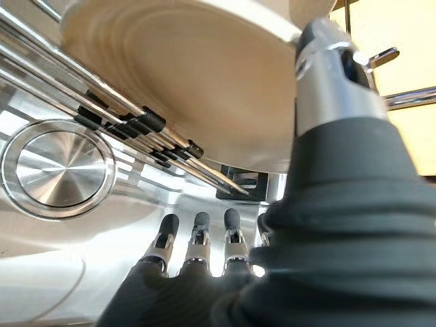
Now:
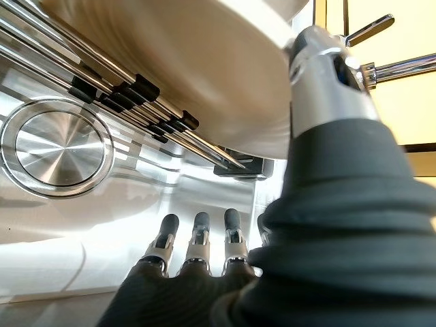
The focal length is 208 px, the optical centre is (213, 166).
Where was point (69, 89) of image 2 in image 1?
[74, 117]
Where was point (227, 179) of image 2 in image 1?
[229, 203]
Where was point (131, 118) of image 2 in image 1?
[135, 145]
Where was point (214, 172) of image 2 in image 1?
[216, 196]
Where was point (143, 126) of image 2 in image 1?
[146, 152]
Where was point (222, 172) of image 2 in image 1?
[224, 197]
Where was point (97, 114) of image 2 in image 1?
[102, 134]
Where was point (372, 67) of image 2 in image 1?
hidden
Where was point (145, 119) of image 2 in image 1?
[149, 146]
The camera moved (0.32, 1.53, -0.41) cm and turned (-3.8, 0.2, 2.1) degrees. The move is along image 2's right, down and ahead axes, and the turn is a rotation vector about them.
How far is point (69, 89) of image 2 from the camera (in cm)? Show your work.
Same point in image 1: (74, 117)
Lens distortion: small
With the camera's turn undone = (74, 117) rotated by (3.8, -0.2, -2.1) degrees = (69, 107)
Parallax in y = 107 - 89 = 18 px
Pixels from centre = 107 - 166 = -59 px
Depth = (focal length * move down - pixels from centre * move ahead) / parallax = (208 * 1.53 - (-59) * (-0.41)) / 18 = (318.24 - 24.19) / 18 = 294.05 / 18 = 16.3 cm
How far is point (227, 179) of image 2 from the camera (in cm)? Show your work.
Same point in image 1: (229, 203)
Lens distortion: small
With the camera's turn undone = (229, 203) rotated by (3.8, -0.2, -2.1) degrees = (229, 188)
Parallax in y = 188 - 179 = 9 px, too small to triangulate
Estimated depth ≈ 32.9 cm
